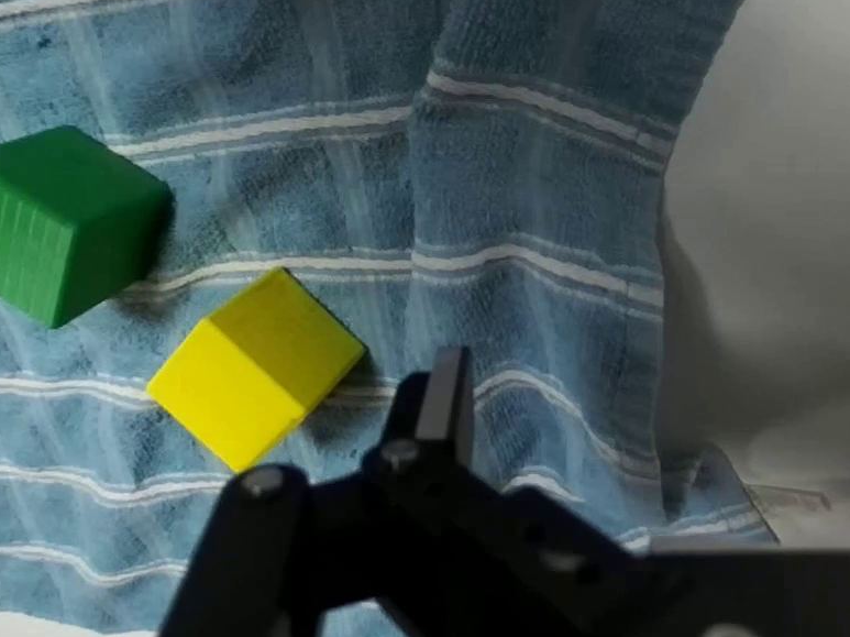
Sliding the yellow cube at (266, 355) straight sideways in the image until it meets the green block at (61, 207), which direction would it travel: left or right?
=> left
With image rows numbered from the top starting at zero, is the row number of the yellow cube at (266, 355) smaller than that of the green block at (61, 207)?
=> no
Would a hand coming straight in from the left edge of the frame pass the green block at (61, 207)'s horizontal position before reaching the yellow cube at (266, 355)'s?
=> yes
